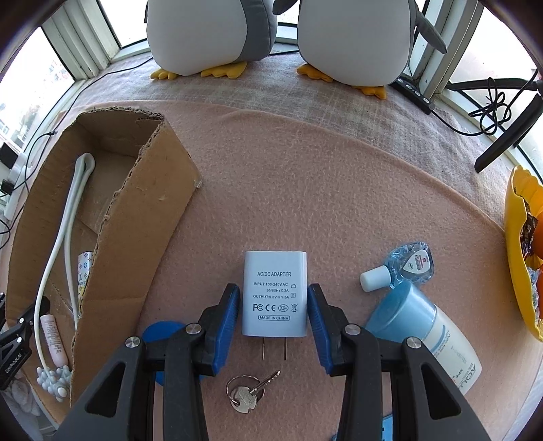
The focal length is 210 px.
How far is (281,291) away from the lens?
106mm

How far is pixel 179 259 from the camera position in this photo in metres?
0.134

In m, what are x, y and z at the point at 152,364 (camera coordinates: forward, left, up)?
(0.061, 0.047, -0.050)

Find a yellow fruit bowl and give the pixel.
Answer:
(519,271)

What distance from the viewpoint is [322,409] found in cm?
10.3

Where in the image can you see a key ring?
(246, 394)

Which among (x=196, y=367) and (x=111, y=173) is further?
(x=111, y=173)

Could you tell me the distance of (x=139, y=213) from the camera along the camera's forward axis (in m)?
0.092

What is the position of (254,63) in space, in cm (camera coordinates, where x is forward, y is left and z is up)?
(19.8, 2.4, 21.9)

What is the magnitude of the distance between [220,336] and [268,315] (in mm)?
34

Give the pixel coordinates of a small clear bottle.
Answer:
(407, 267)

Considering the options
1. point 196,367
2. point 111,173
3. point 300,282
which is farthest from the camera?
point 111,173

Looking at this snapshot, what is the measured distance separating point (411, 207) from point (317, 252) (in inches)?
3.43

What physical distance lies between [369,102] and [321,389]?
26.1cm

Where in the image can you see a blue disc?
(163,334)

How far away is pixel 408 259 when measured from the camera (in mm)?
112

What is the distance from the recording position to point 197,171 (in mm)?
136

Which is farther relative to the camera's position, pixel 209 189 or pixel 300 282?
pixel 209 189

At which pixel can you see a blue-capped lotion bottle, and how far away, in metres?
[430, 335], 0.086 metres

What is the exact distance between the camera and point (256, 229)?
0.137 metres

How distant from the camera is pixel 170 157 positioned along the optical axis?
10.0cm
